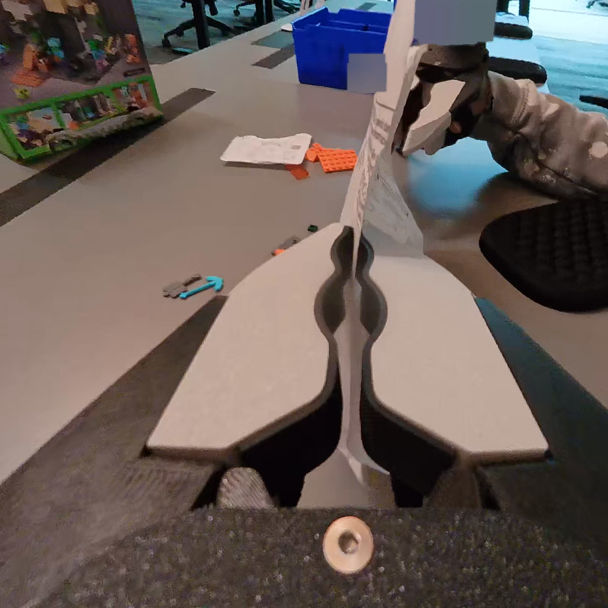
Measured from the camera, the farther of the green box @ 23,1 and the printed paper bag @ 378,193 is the green box.
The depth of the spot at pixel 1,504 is 8.8 in.
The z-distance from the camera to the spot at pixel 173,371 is 3.2 in.
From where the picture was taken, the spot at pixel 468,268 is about 14.1 in away.
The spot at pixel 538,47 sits 142.1 in from the camera.
